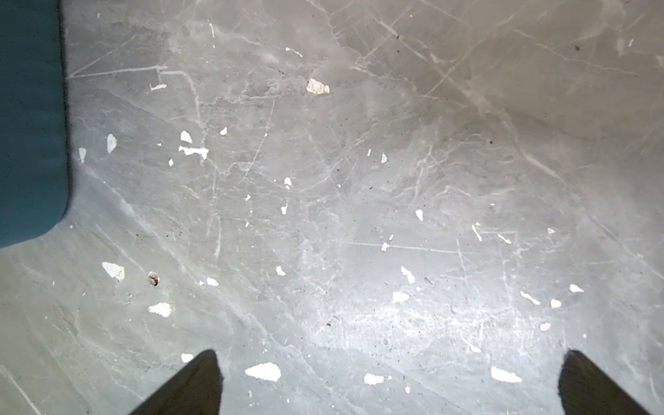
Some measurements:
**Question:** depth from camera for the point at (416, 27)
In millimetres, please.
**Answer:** approx. 184 mm

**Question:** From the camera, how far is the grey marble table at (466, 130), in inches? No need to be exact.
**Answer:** approx. 7 in

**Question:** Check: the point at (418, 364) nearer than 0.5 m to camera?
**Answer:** yes

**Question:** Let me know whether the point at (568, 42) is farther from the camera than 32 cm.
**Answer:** no

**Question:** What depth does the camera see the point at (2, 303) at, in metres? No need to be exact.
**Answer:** approx. 0.35 m

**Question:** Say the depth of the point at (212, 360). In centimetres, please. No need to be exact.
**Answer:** approx. 10 cm

